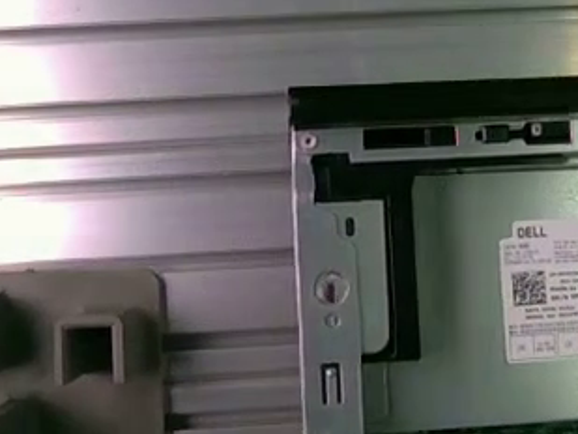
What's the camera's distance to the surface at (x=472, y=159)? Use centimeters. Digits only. 21
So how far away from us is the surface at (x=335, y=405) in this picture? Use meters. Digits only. 0.21
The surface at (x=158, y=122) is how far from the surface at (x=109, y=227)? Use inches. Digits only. 2
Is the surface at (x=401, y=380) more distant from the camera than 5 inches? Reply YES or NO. YES
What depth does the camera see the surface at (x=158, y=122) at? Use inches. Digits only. 15
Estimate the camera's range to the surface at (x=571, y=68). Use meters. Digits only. 0.38
